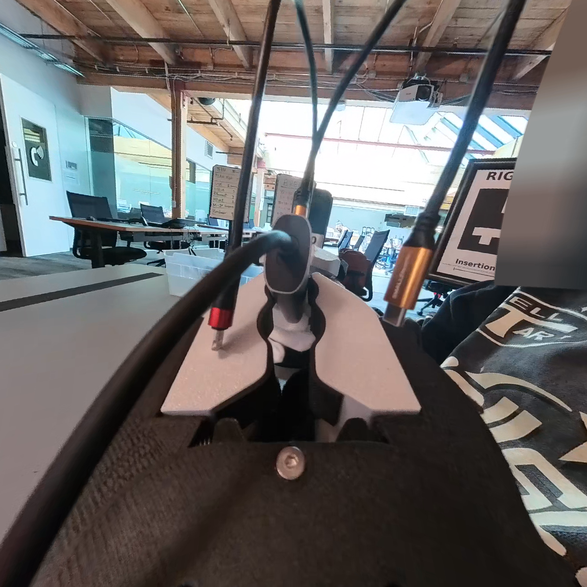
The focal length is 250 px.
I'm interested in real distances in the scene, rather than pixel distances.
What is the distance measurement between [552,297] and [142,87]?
5.914 metres

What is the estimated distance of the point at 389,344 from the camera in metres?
0.082

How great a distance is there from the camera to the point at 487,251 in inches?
21.60

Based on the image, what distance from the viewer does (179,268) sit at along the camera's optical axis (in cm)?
54.1

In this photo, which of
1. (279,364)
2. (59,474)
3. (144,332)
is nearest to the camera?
(59,474)

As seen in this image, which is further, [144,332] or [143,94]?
[143,94]

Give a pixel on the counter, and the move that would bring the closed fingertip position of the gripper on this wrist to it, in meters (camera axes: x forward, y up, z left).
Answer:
(63, 333), offset (0.201, -0.066, 0.320)

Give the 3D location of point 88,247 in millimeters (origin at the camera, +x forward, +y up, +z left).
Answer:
(2478, 460, 2063)

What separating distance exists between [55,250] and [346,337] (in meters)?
5.847

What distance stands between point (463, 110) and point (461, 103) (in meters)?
0.091

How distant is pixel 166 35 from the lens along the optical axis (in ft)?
11.897

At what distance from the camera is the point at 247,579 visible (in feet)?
0.120

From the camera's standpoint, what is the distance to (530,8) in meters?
2.572

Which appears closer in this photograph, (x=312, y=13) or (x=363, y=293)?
(x=363, y=293)

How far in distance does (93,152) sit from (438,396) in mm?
6542

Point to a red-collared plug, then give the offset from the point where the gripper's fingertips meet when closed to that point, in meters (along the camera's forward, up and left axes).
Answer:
(219,317), offset (-0.065, -0.017, 0.023)

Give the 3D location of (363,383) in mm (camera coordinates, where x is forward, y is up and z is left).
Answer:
(69, -25, -20)

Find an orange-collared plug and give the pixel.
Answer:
(405, 276)

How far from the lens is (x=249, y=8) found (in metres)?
3.030

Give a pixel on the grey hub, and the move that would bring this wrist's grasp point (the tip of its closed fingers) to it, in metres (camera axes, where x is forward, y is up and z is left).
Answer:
[287, 254], offset (-0.053, 0.005, 0.002)

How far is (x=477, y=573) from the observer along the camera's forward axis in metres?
0.037
